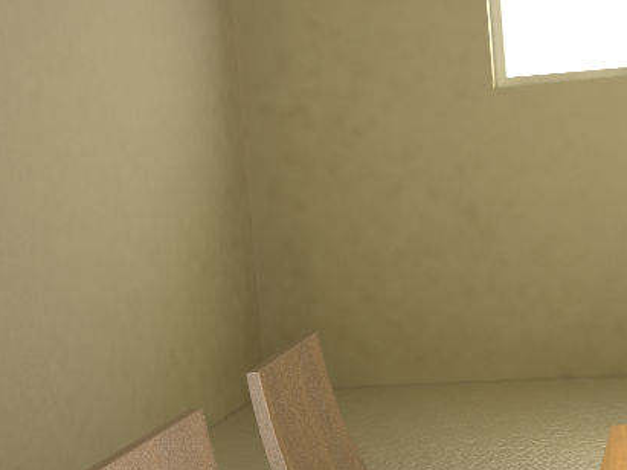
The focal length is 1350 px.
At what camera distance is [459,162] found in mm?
7018

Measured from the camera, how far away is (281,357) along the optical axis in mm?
1961

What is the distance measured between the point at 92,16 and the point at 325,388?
373cm

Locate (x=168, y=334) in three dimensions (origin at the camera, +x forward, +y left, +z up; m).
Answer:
(6.14, 0.64, -0.45)

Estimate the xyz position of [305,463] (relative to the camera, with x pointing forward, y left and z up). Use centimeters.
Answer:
(193, 1, -32)

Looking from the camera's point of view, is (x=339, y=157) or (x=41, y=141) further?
(x=339, y=157)

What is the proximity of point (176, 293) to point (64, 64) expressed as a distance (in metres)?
1.36

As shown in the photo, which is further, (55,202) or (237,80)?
(237,80)

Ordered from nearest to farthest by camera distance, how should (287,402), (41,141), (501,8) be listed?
(287,402), (41,141), (501,8)

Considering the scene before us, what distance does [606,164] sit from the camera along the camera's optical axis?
22.3 feet

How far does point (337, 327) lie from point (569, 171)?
1.50 m

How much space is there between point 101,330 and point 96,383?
0.22m

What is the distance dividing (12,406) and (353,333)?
277cm

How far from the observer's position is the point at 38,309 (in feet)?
16.4

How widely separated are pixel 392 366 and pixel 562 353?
0.91 meters

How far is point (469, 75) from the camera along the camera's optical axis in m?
6.97

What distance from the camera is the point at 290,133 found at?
23.8 feet

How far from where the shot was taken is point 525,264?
6.97 metres

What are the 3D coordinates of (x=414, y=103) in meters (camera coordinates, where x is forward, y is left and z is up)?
(7.06, -0.53, 0.69)

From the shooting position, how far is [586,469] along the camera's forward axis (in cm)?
511

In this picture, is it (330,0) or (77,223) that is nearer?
(77,223)

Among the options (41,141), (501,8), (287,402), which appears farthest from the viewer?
(501,8)

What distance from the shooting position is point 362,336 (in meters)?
7.24
